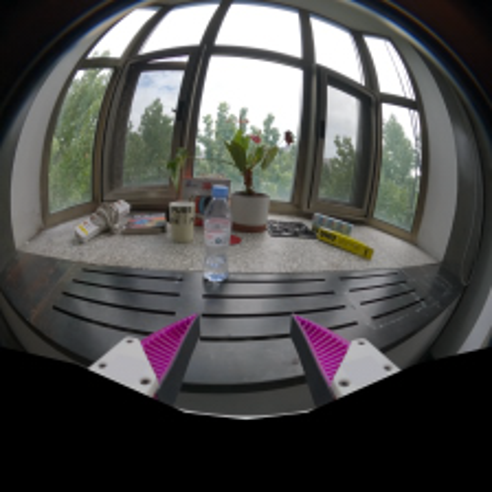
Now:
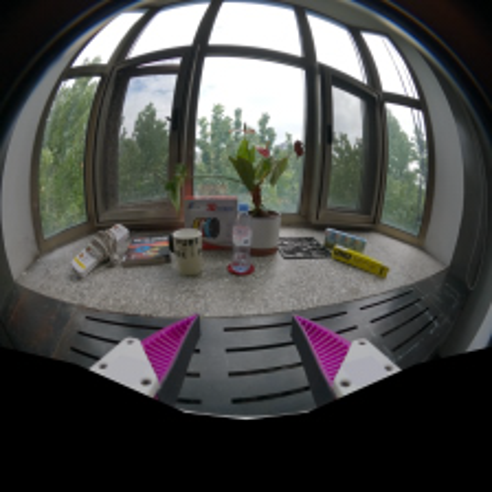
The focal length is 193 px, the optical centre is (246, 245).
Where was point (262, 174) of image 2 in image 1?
[254, 160]
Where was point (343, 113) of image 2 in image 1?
[338, 110]
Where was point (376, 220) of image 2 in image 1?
[369, 215]
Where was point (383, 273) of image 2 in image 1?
[367, 254]
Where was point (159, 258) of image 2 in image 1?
[155, 228]
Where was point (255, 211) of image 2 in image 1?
[246, 191]
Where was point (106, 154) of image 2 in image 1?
[115, 140]
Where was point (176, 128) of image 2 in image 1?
[181, 119]
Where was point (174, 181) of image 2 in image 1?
[175, 161]
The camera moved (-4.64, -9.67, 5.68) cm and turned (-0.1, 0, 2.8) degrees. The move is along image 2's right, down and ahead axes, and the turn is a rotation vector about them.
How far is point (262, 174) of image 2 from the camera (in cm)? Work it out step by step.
In image 1: (254, 160)
Lens distortion: too large to triangulate
Depth by eye ≈ 76.8 cm
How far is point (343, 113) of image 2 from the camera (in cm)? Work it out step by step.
In image 1: (338, 110)
Lens distortion: too large to triangulate
Depth by eye ≈ 89.6 cm
